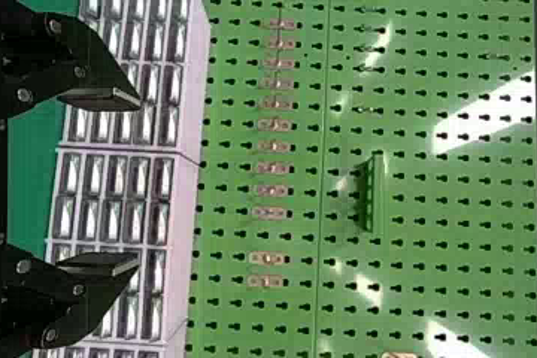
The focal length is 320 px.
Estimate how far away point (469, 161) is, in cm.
73.7
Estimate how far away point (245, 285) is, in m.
0.707
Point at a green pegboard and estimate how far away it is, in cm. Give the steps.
Pixel: (413, 76)
Endpoints: (200, 179), (536, 179)
Apparent span = 536 - 200 = 336 px
Actual span ≈ 76.9 cm
Distance from the camera = focal length × actual span / apparent span = 320 × 76.9 / 336 = 73.2 cm
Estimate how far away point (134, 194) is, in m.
0.562
